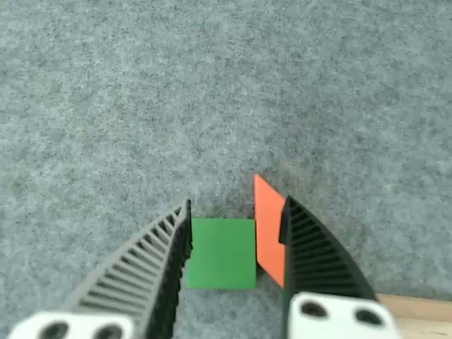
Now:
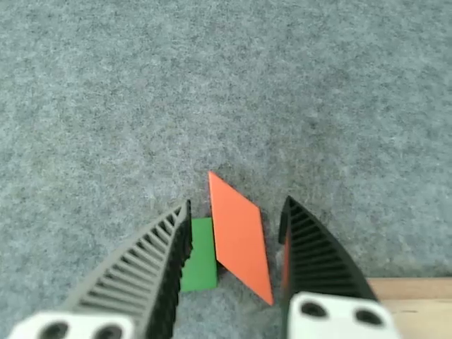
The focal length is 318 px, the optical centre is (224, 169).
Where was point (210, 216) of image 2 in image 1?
[252, 218]
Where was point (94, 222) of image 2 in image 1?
[139, 210]
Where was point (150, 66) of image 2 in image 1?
[204, 63]
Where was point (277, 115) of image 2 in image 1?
[325, 126]
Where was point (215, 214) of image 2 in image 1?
[257, 216]
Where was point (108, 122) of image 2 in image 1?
[160, 114]
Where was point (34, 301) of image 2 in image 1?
[75, 281]
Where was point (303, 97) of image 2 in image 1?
[352, 110]
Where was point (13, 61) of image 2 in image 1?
[72, 44]
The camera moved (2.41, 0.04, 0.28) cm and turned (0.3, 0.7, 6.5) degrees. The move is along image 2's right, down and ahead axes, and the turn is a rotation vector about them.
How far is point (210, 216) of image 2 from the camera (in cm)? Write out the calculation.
In image 1: (252, 218)
Lens distortion: small
With the camera's turn undone = (252, 218) rotated by (-0.3, -0.7, -6.5) degrees = (254, 216)
Parallax in x = 254 - 210 = 44 px
Pixels from centre = 254 - 224 = 30 px
Depth = (focal length × move right - pixels from centre × move ahead) / parallax = (318 × 2.41 - 30 × 0.28) / 44 = (766.38 - 8.4) / 44 = 757.98 / 44 = 17.2 cm
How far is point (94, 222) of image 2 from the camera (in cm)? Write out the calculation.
In image 1: (139, 210)
Lens distortion: small
With the camera's turn undone = (139, 210) rotated by (-0.3, -0.7, -6.5) degrees = (140, 221)
Parallax in x = 140 - 94 = 46 px
Pixels from centre = 140 - 224 = -84 px
Depth = (focal length × move right - pixels from centre × move ahead) / parallax = (318 × 2.41 - (-84) × 0.28) / 46 = (766.38 - (-23.52)) / 46 = 789.9 / 46 = 17.2 cm
